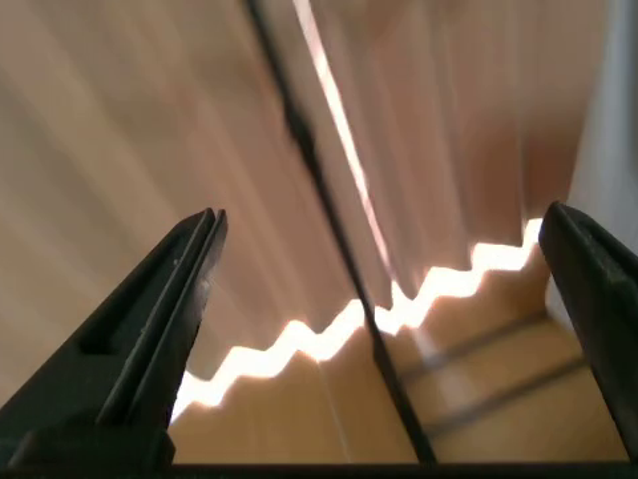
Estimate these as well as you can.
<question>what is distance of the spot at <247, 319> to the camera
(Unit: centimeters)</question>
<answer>113.9 cm.</answer>
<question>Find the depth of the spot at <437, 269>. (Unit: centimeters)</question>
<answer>117.6 cm.</answer>
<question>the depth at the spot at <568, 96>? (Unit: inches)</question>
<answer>36.4 in.</answer>
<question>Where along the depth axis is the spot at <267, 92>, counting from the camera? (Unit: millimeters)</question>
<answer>806 mm.</answer>
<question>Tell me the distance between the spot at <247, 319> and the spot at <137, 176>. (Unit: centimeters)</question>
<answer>46.9 cm.</answer>
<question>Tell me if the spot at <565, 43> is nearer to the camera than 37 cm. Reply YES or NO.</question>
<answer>NO.</answer>
